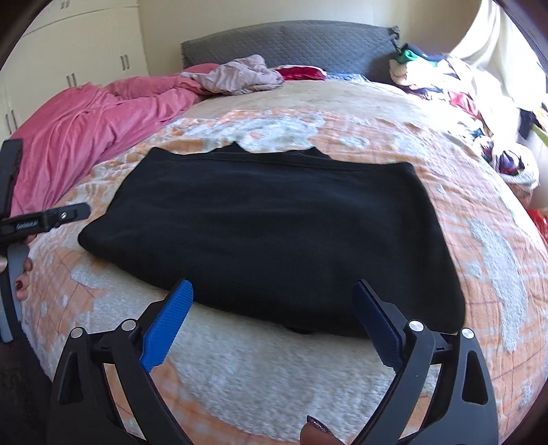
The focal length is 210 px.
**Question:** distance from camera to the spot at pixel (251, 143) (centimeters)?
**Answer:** Approximately 37.2 cm.

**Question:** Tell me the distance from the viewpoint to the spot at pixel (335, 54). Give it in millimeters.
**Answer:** 1326 mm or so.

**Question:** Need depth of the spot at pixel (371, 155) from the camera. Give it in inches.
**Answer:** Looks like 12.2 in.

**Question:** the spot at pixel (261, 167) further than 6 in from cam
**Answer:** Yes.

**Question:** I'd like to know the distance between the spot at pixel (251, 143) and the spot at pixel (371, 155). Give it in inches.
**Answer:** My estimate is 8.5 in.

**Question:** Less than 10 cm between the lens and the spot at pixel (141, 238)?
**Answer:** No.

